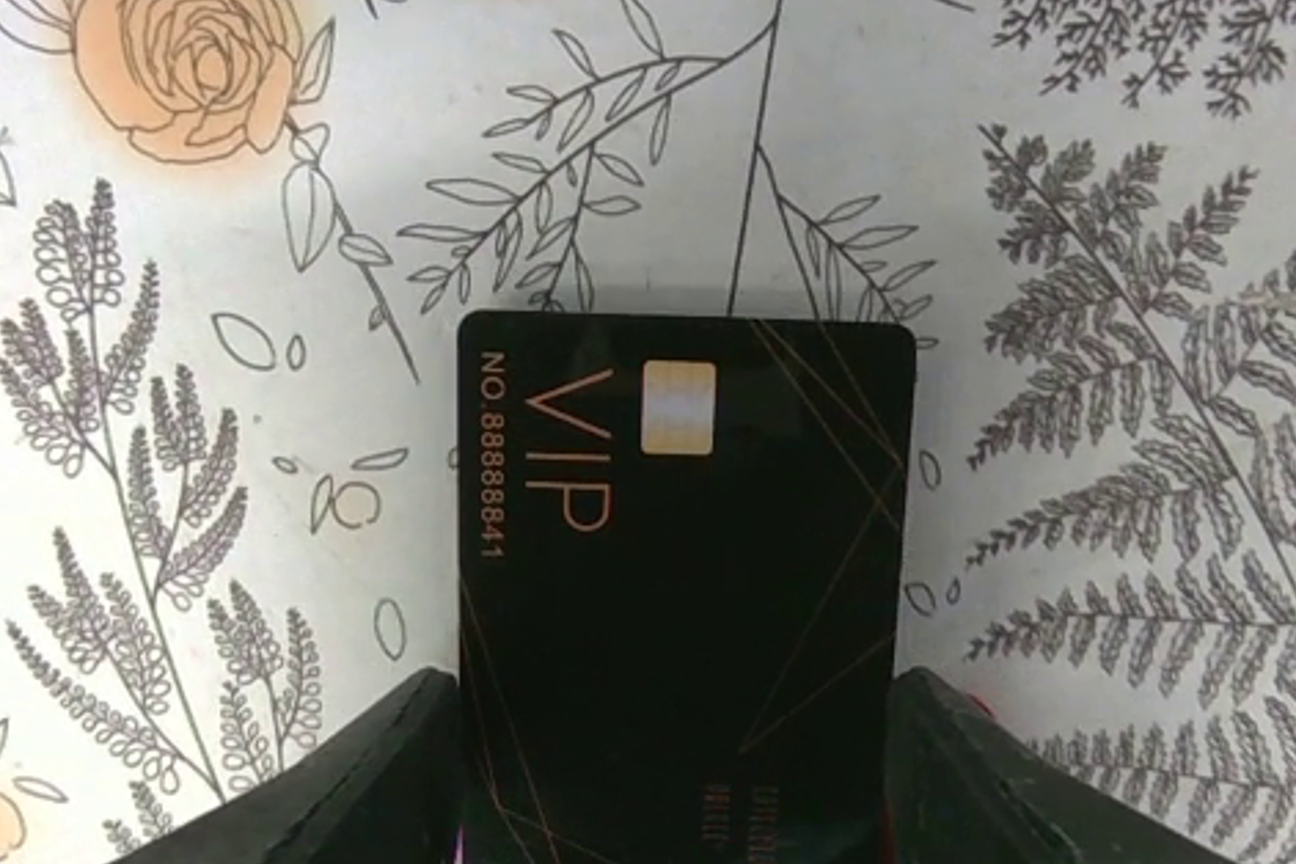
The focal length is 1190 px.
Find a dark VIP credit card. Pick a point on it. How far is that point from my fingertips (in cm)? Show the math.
Where the fingertips would meet: at (673, 696), depth ~ 14.9 cm
Dark VIP credit card: at (681, 441), depth ~ 14.1 cm
Forward = object depth - fingertip depth = 14.1 - 14.9 = -0.8 cm
Right of the fingertips ~ 0.1 cm
Down from the fingertips ~ -3.1 cm
Total distance = sqrt(forward**2 + right**2 + down**2) = sqrt((-0.8)**2 + 0.1**2 + (-3.1)**2) = 3.2 cm
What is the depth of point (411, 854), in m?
0.113
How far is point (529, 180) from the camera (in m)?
0.140
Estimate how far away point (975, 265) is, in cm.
14.5
